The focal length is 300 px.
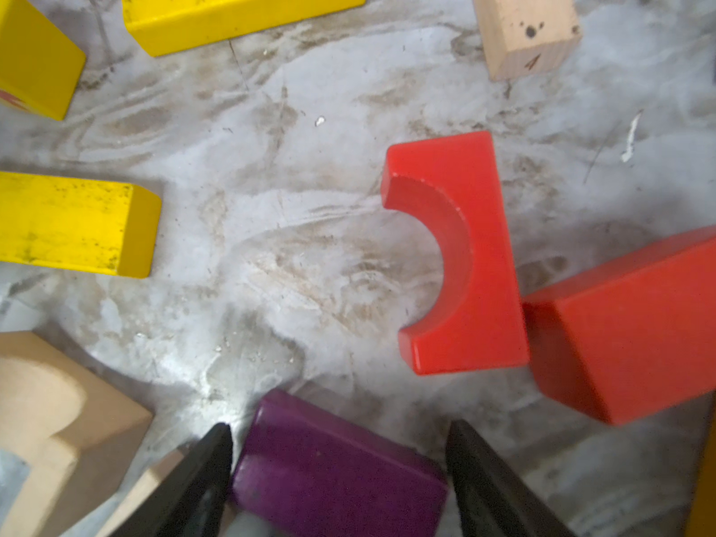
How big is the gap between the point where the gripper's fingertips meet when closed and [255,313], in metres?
0.048

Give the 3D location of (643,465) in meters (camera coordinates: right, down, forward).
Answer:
(0.087, 0.056, 0.099)

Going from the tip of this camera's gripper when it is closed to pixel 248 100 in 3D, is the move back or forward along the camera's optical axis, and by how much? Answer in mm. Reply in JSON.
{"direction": "forward", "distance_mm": 20}

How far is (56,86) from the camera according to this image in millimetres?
111

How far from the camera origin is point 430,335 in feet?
0.251

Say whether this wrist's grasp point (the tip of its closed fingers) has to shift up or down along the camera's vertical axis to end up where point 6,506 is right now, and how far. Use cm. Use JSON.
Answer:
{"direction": "down", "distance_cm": 2.9}

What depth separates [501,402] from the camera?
101 millimetres

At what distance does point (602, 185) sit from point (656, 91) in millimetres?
38

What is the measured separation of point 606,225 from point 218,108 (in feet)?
0.481

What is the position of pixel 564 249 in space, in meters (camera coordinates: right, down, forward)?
(0.069, -0.006, 0.106)

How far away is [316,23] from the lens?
0.119 metres

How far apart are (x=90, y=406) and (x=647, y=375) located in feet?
0.505

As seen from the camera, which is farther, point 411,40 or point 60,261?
point 411,40

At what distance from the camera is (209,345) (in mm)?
105

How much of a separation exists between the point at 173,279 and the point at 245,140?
0.184 feet

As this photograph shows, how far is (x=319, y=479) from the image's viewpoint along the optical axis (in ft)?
0.282

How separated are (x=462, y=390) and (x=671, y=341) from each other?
0.052m

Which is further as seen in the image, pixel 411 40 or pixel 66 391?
pixel 411 40

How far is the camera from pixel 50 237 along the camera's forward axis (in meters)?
0.096

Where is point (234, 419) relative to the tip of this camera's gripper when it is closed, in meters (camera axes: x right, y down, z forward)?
(-0.038, -0.001, 0.007)

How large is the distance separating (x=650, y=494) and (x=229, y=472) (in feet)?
0.422

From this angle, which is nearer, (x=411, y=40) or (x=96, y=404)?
(x=96, y=404)

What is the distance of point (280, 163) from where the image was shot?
112 millimetres

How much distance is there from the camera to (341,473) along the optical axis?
3.40 inches

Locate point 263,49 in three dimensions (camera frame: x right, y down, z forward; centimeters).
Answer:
(-3.8, -8.2, 11.8)
